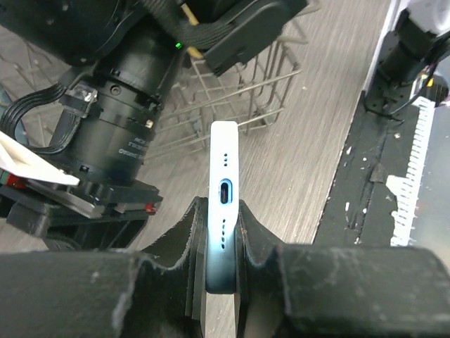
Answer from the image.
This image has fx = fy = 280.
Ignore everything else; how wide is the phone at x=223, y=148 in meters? approx. 0.012 meters
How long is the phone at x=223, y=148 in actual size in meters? approx. 0.069 meters
